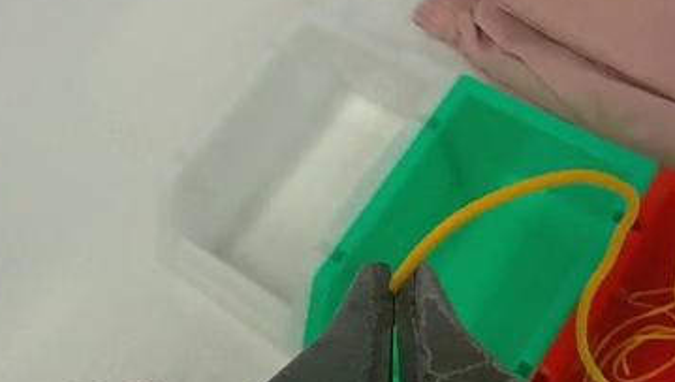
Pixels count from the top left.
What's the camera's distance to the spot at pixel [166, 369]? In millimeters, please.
It's about 514 mm away.
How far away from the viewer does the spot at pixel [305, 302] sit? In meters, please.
Estimated at 0.502 m.
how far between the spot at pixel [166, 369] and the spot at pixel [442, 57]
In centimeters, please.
My estimate is 27.2 cm.
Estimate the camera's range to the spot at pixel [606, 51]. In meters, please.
0.481 m, roughly.
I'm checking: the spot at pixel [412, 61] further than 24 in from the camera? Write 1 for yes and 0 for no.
0
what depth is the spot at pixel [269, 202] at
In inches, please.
21.4 in or so.
